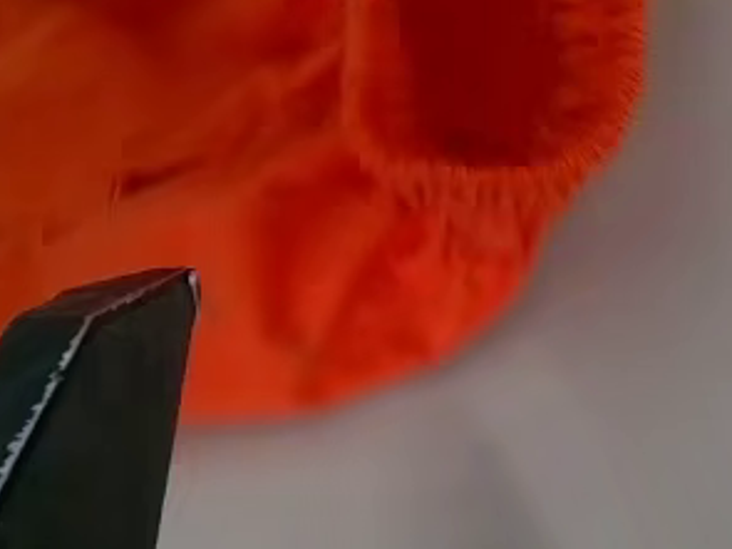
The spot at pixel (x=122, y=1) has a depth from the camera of 23.5 centimetres.
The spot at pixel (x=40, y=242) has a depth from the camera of 21.9 centimetres.
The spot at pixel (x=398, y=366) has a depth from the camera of 17.7 centimetres.
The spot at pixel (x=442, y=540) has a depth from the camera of 16.2 centimetres.
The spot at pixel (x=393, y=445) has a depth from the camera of 17.1 centimetres.
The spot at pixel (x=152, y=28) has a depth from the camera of 23.1 centimetres.
